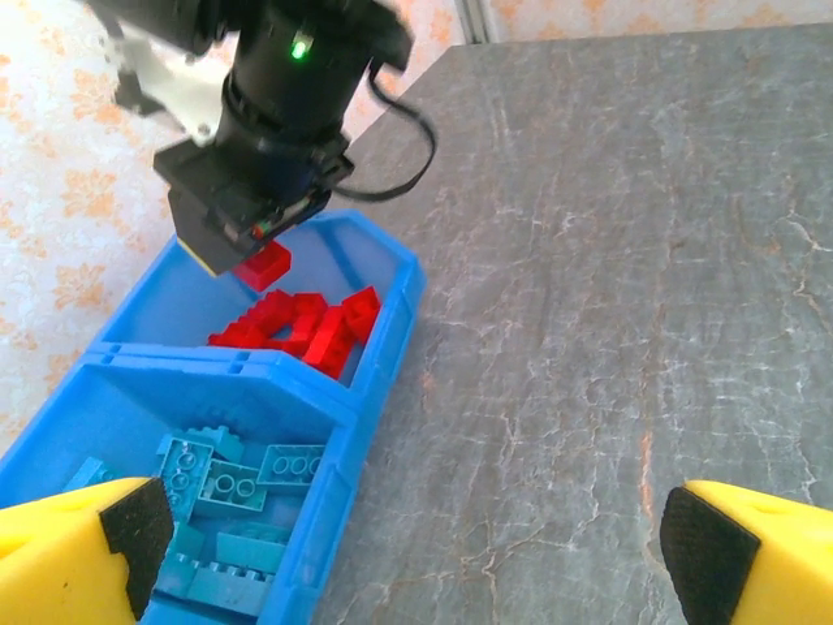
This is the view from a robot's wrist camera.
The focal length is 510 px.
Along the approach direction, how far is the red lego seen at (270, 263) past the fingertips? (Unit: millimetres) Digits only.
256
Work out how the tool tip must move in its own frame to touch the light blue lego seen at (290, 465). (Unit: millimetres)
94 left / 198 down / 225 forward
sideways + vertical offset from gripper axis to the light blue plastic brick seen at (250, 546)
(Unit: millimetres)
109 left / 213 down
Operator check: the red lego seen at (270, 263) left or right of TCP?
left
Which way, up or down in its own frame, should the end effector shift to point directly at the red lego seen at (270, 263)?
down
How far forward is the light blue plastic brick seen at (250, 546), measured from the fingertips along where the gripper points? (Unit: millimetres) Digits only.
165
